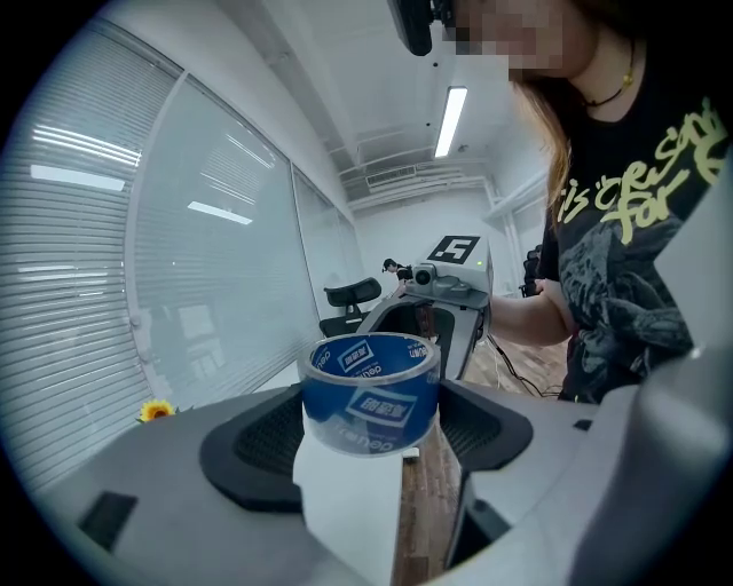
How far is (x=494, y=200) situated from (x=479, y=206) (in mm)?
485

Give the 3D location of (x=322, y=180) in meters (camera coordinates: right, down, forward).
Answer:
(-0.588, -1.473, 1.909)

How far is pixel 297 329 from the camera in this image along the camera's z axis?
102.0cm

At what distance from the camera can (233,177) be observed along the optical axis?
64.1 cm

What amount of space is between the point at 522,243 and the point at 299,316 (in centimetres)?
365.1

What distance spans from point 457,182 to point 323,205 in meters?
2.49

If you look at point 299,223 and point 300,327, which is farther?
point 299,223

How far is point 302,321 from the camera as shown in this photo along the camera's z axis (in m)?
1.09

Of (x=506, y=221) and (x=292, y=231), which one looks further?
(x=506, y=221)

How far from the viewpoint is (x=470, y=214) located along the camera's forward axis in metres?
3.01

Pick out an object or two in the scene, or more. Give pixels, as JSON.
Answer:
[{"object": "roll", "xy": [370, 396]}]

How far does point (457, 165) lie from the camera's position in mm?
2554

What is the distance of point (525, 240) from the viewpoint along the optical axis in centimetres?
234.5

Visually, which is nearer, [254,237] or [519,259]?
[254,237]

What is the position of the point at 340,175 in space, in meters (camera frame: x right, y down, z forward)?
(-0.531, -2.287, 2.858)

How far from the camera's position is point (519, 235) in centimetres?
245.5

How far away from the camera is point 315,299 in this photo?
4.249 feet

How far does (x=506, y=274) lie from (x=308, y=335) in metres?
3.72
